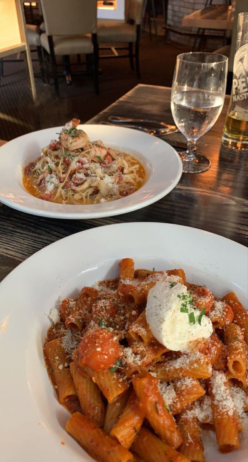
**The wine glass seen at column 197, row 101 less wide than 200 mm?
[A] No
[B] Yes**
[B]

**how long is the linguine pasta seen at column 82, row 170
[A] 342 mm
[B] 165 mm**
[B]

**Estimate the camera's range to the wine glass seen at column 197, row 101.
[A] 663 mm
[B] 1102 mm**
[A]

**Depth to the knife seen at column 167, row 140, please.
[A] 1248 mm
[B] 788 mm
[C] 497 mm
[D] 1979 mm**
[B]

